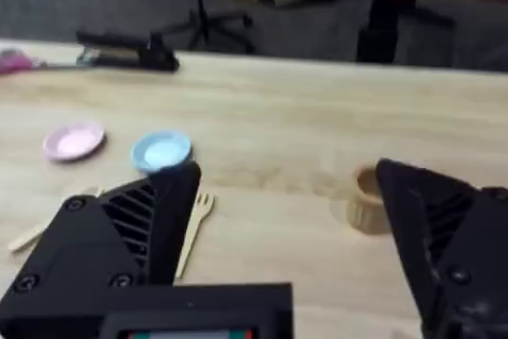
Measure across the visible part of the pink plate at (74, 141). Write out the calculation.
Physical size ≈ 8.1 cm
Edge pixels: (43, 149), (104, 135)
Size in the image = √((104 - 43)² + (149 - 135)²) = 63 px
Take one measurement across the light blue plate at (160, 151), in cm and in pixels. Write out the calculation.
Physical size ≈ 7.8 cm
Edge pixels: (131, 159), (190, 142)
Size in the image = √((190 - 131)² + (159 - 142)²) = 61 px
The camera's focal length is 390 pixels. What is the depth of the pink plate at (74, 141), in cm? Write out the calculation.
Distance = focal length × physical size / size in the image = 390 × 8.1 / 63 = 50.1 cm
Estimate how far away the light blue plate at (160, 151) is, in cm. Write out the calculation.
Distance = focal length × physical size / size in the image = 390 × 7.8 / 61 = 49.9 cm
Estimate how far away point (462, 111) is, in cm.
60.1
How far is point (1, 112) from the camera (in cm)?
60.6
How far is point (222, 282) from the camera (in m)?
0.410
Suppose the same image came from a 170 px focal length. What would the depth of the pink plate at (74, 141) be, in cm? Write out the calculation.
Distance = focal length × physical size / size in the image = 170 × 8.1 / 63 = 21.9 cm
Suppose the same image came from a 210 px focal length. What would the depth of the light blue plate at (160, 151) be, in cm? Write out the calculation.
Distance = focal length × physical size / size in the image = 210 × 7.8 / 61 = 26.9 cm
